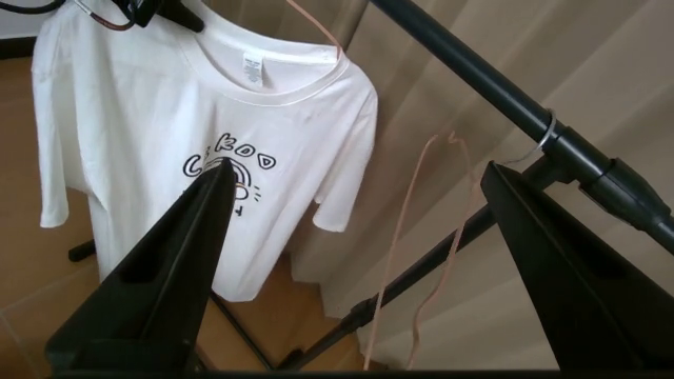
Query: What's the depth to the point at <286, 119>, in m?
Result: 0.642 m
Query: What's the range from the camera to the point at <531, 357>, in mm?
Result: 902 mm
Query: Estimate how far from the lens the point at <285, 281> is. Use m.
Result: 1.509 m
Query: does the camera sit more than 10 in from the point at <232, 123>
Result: Yes
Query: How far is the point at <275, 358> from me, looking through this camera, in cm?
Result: 132.3 cm
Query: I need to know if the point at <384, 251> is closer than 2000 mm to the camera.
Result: Yes
